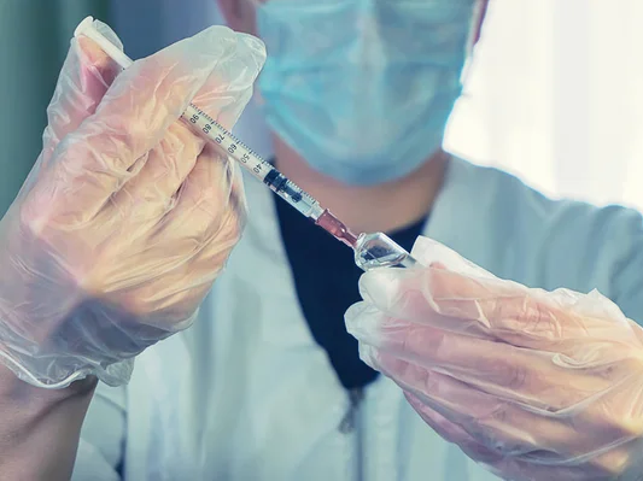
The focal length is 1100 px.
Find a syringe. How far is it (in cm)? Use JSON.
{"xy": [272, 177], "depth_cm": 37.7}
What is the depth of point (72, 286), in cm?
35.3
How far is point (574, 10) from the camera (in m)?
0.488
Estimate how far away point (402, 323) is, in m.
0.367
